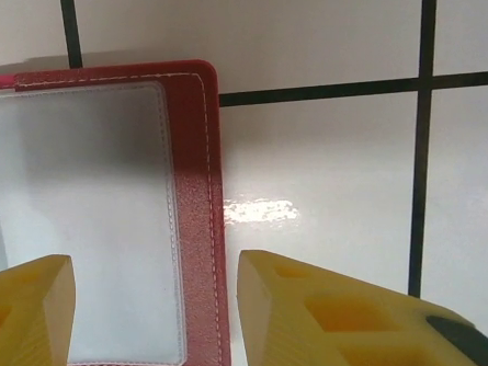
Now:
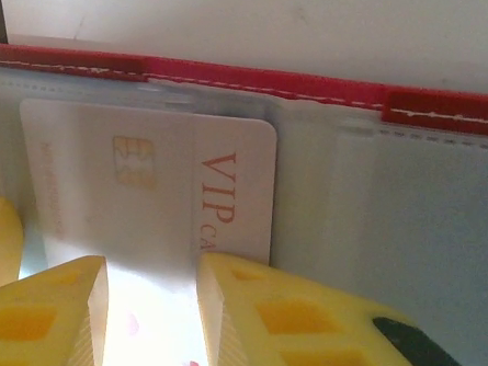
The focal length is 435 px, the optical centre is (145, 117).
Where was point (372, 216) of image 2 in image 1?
[27, 148]
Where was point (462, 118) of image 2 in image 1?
[51, 84]
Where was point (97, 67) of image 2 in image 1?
out of view
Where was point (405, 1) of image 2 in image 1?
[16, 30]
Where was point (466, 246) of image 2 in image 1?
[72, 150]
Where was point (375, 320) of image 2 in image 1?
on the gripper
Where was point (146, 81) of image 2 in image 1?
out of view
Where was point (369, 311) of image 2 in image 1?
on the gripper
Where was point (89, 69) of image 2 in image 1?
out of view
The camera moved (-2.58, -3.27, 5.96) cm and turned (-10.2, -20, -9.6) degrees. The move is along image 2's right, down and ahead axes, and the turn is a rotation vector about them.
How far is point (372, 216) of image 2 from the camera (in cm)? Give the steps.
In image 1: (27, 148)
Lens distortion: small
Without the rotation = (27, 148) rotated by (10.2, 20, 9.6) degrees = (184, 63)
Shift in x = 184 − 372 = -188 px
Pixels from centre = 184 − 145 = 39 px
Depth = (focal length × move right − pixels from centre × move ahead) / shift = (435 × (-2.58) − 39 × 5.96) / (-188) = (-1122.3 − 232.44) / (-188) = -1354.74 / (-188) = 7.2 cm
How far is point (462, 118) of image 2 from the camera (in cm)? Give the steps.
In image 1: (51, 84)
Lens distortion: small
Without the rotation = (51, 84) rotated by (10.2, 20, 9.6) degrees = (217, 2)
Shift in x = 217 − 462 = -245 px
Pixels from centre = 217 − 145 = 72 px
Depth = (focal length × move right − pixels from centre × move ahead) / shift = (435 × (-2.58) − 72 × 5.96) / (-245) = (-1122.3 − 429.12) / (-245) = -1551.42 / (-245) = 6.3 cm
